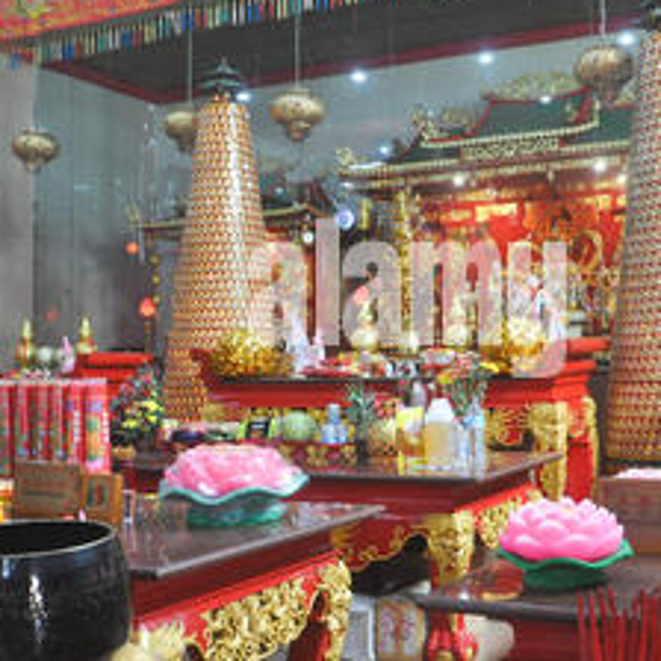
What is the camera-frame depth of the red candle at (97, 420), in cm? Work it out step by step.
Edge pixels: (98, 380), (98, 472)
Physical size across the line of sight ≈ 22.3 cm
Size in the image = 472 - 380 = 92 px
Focal length ≈ 960 px
Depth = focal length · physical size / size in the image = 960 · 22.3 / 92 = 232.7 cm
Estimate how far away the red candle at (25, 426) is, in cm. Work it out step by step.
Edge pixels: (24, 380), (23, 462)
Physical size across the line of sight ≈ 19.9 cm
Size in the image = √((24 - 23)² + (462 - 380)²) = 82 px
Depth = focal length · physical size / size in the image = 960 · 19.9 / 82 = 233.0 cm
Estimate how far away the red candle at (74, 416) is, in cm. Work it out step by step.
Edge pixels: (72, 380), (74, 463)
Physical size across the line of sight ≈ 19.8 cm
Size in the image = √((74 - 72)² + (463 - 380)²) = 83 px
Depth = focal length · physical size / size in the image = 960 · 19.8 / 83 = 229.0 cm
